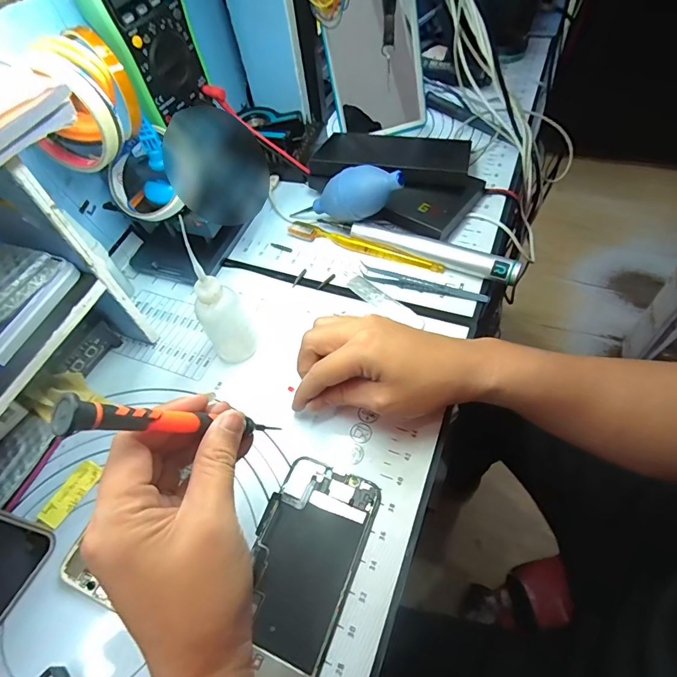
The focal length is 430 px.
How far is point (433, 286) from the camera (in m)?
0.408
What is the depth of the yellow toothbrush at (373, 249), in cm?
44.8
